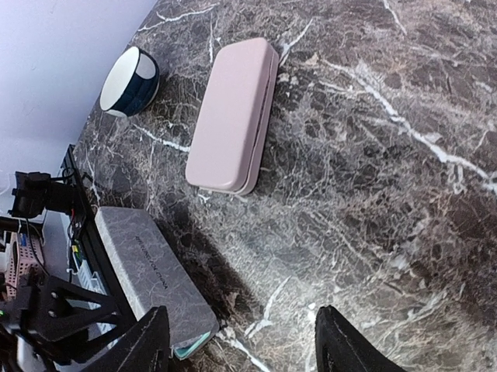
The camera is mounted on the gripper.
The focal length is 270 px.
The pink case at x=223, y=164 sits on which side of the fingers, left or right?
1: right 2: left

2

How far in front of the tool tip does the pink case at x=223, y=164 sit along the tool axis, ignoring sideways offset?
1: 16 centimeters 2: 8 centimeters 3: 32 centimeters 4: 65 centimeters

1

